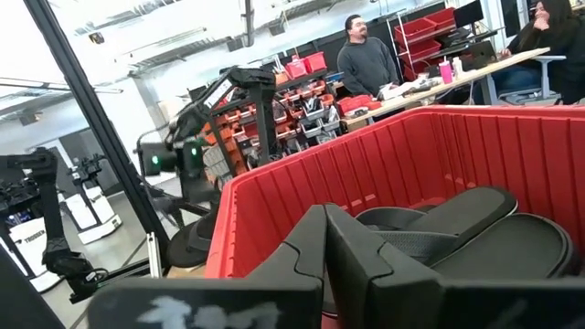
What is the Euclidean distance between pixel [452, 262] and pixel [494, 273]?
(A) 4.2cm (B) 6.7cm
(A) 4.2cm
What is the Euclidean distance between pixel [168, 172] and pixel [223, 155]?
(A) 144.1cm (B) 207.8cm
(B) 207.8cm
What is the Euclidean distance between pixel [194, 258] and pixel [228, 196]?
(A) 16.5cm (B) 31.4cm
(B) 31.4cm
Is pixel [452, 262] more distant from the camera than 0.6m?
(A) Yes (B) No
(B) No
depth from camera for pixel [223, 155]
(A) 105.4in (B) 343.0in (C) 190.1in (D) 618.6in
(A) 105.4in
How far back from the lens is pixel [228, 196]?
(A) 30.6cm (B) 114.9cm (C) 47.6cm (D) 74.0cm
(C) 47.6cm
